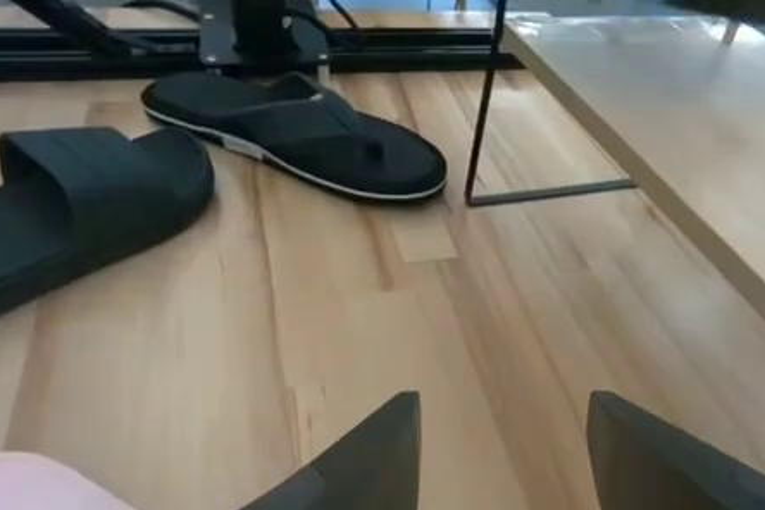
Depth-wise, along the approach, the pink slide lies in front of the fingers by 9.5 cm.
Centering the claw on the pink slide means moving it 20.0 cm left and 9.7 cm down.
